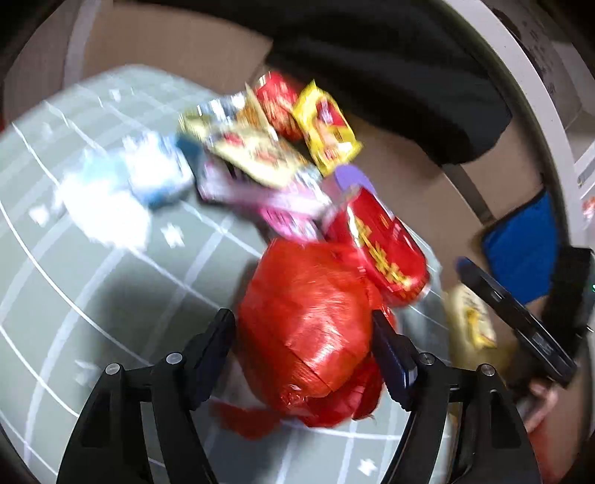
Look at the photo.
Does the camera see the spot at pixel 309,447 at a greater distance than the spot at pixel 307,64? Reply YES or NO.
NO
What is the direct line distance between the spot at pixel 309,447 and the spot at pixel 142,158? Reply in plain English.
The segment joining the spot at pixel 309,447 and the spot at pixel 142,158 has a length of 20.4 cm.
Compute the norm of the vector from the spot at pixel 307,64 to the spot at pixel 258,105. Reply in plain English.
The spot at pixel 307,64 and the spot at pixel 258,105 sit about 9.0 cm from each other.
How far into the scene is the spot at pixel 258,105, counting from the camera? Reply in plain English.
The spot at pixel 258,105 appears at a camera distance of 20.9 cm.
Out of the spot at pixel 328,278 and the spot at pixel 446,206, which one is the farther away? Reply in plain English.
Out of the spot at pixel 328,278 and the spot at pixel 446,206, the one further from the camera is the spot at pixel 446,206.
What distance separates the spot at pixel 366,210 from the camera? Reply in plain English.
From where the picture was taken, the spot at pixel 366,210 is about 16.9 cm away.
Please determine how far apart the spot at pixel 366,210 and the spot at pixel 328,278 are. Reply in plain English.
As the crow flies, the spot at pixel 366,210 to the spot at pixel 328,278 is 9.1 cm.
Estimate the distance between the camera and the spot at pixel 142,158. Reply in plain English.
From the viewpoint of this photo, the spot at pixel 142,158 is 10.3 cm away.
